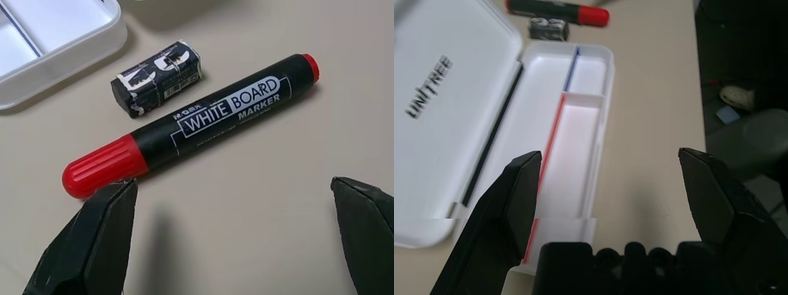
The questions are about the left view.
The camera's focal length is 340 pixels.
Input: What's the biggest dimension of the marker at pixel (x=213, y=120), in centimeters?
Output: Best guess, 12.4 cm.
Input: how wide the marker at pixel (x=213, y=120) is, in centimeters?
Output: roughly 1.8 cm
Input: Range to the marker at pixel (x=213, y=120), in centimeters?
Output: The depth is 14.3 cm.
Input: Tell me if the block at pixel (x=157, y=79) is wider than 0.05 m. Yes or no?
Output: No
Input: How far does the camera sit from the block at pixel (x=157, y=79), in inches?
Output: It's 6.1 in away.
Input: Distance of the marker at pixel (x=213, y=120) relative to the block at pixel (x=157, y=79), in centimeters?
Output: 3.5 cm or so.
